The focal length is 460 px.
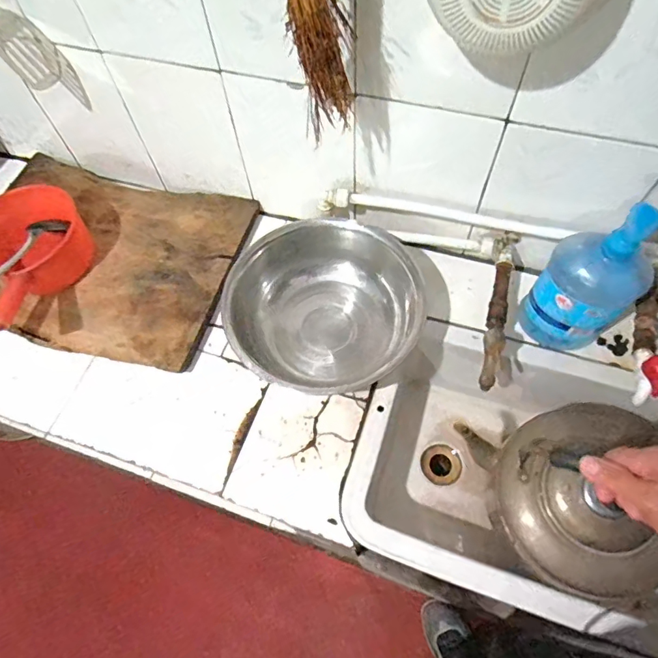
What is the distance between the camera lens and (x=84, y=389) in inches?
31.13

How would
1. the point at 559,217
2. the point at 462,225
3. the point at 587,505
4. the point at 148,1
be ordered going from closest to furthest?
the point at 587,505
the point at 148,1
the point at 559,217
the point at 462,225

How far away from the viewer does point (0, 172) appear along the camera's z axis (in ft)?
3.348

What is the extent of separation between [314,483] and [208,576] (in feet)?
2.569

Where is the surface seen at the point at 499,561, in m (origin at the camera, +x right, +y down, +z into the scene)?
(0.284, 0.388, 0.771)

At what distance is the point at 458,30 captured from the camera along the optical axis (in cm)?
43.9

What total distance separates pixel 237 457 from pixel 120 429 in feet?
0.653

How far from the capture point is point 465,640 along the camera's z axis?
45.57 inches

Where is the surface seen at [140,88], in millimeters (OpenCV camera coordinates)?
(-305, -388, 748)

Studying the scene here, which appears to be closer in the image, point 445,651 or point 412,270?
point 412,270

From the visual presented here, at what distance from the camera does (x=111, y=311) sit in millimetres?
790

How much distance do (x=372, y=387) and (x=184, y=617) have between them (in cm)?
91.7

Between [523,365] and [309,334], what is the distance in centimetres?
35.9

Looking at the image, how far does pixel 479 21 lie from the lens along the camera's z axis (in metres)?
0.423

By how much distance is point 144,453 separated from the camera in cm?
71.1

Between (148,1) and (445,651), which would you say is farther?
(445,651)

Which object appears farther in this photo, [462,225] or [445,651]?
[445,651]

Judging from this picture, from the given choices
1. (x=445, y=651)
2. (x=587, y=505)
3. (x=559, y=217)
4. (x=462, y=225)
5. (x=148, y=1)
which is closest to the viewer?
(x=587, y=505)

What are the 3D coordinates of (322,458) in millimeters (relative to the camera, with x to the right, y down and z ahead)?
(-9, 195, 696)

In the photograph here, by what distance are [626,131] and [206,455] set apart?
0.698m

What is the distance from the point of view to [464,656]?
114.7 centimetres

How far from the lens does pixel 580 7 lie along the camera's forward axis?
38.8cm

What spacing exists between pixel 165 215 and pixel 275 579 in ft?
3.272
